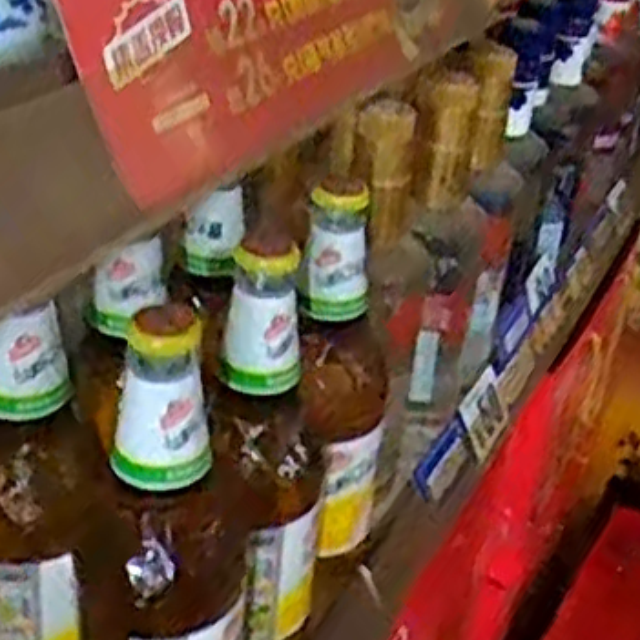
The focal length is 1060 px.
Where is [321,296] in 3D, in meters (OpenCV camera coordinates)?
(0.001, -0.012, 0.526)

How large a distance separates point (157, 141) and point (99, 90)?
0.019m

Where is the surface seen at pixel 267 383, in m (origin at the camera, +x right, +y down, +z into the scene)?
(-0.023, 0.028, 0.478)

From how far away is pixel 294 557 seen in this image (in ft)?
1.721

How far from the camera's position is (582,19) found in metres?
0.842

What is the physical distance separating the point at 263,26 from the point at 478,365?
49.7 centimetres

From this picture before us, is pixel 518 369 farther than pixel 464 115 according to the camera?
Yes

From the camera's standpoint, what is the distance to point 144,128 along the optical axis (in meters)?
0.251

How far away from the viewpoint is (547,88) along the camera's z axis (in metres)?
0.821

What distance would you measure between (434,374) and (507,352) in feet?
0.306

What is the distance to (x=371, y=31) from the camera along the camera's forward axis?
0.348 meters

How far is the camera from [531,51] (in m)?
0.753

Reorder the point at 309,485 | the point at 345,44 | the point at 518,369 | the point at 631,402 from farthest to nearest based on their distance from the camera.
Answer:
the point at 631,402, the point at 518,369, the point at 309,485, the point at 345,44

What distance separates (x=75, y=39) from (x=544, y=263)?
70.0cm

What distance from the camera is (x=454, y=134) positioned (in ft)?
2.093

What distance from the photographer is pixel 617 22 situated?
3.205 ft

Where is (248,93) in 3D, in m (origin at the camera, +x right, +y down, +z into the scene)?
(-0.019, -0.061, 0.288)

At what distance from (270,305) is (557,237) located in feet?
1.680

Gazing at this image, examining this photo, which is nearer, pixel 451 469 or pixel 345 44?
pixel 345 44

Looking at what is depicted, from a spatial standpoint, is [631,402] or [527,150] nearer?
[527,150]

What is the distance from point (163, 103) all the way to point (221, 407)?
0.818ft

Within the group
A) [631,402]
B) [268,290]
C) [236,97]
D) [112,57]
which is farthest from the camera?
[631,402]

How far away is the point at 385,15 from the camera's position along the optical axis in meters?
0.358
